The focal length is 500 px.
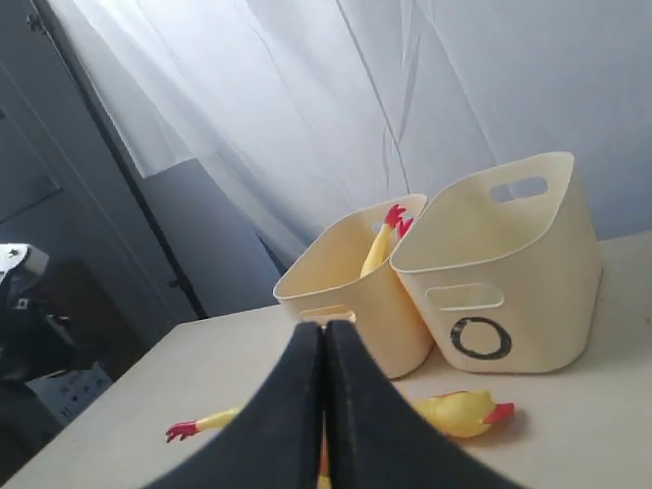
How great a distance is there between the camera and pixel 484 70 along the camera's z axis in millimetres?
777

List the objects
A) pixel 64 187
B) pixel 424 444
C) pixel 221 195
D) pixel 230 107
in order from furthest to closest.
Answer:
pixel 64 187, pixel 221 195, pixel 230 107, pixel 424 444

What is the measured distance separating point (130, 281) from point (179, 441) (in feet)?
2.740

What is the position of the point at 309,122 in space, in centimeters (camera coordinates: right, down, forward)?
(-3.0, -19.9, 99.5)

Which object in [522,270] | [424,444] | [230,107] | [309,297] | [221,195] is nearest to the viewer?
[424,444]

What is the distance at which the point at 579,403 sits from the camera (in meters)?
0.461

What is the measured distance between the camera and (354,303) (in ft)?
1.879

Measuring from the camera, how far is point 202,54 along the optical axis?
3.442 ft

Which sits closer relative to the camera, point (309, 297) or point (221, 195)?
point (309, 297)

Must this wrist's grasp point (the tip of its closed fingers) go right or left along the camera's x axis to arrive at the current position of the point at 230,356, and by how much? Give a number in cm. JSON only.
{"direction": "left", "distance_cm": 17.2}

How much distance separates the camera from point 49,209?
148.7 cm

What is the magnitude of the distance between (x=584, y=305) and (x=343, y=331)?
491mm

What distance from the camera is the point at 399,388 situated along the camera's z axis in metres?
0.602

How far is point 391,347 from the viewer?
1.951ft

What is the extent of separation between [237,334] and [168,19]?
0.662 metres

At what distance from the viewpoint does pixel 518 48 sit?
0.738 m

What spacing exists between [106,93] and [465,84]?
2.980 feet

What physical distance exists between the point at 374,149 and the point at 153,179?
0.672 meters

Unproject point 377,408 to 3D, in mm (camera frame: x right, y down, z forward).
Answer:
(8, 29, 79)

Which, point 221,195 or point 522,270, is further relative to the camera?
point 221,195

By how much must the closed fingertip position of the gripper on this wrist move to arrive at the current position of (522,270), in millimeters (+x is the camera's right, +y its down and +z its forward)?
(181, 12, 341)

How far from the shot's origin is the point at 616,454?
1.313 ft

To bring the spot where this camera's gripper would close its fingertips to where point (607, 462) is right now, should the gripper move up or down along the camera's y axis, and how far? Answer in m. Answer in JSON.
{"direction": "down", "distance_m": 0.157}

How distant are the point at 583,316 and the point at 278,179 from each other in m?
0.730

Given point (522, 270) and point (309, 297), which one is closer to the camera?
point (522, 270)

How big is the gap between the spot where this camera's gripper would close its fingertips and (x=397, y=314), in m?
0.474

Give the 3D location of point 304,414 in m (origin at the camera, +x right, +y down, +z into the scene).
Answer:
(-0.003, 0.030, 0.078)
